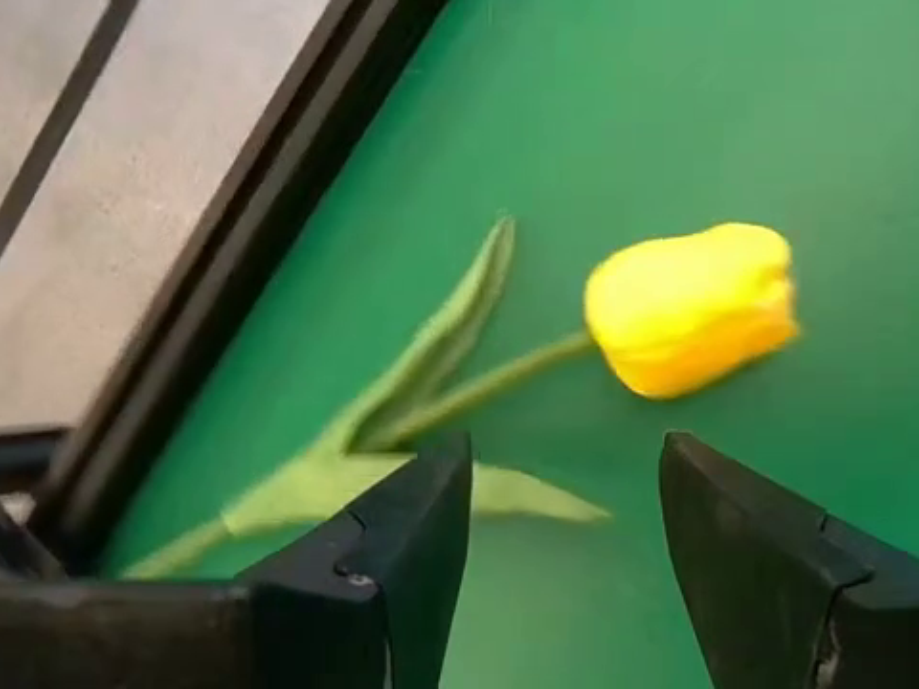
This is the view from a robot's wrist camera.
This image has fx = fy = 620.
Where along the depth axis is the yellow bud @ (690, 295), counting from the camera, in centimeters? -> 14.0 centimeters.
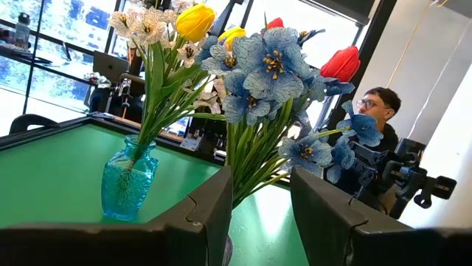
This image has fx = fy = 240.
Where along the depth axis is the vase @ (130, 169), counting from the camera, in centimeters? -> 33.9 centimeters.
